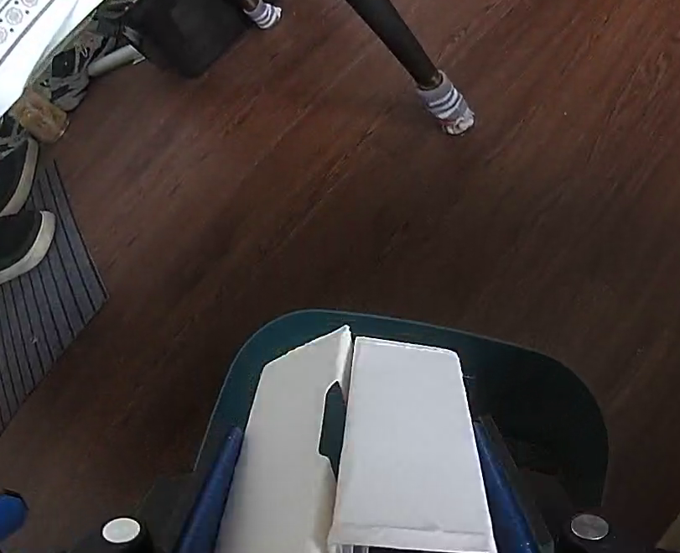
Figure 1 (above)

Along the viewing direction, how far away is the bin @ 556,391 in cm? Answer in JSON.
{"estimate_cm": 23.1}

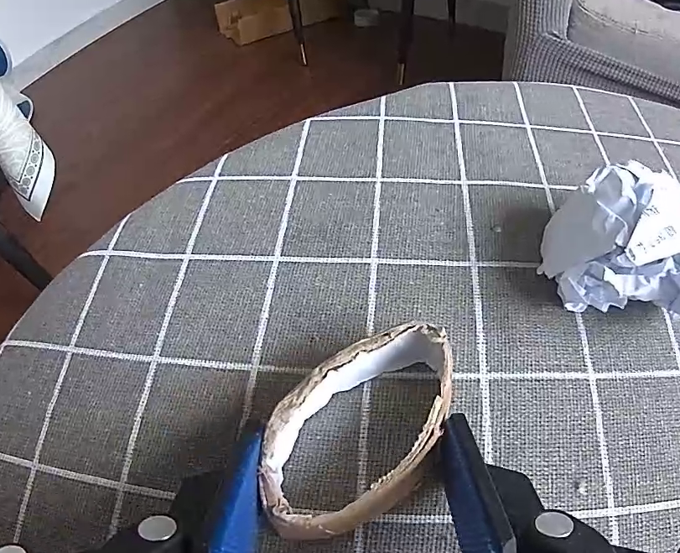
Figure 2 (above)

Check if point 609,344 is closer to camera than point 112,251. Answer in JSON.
{"estimate": true}

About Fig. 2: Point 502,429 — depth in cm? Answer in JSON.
{"estimate_cm": 12.7}

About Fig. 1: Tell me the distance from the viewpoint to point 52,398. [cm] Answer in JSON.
{"estimate_cm": 78.5}

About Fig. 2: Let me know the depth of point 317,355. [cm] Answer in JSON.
{"estimate_cm": 14.6}

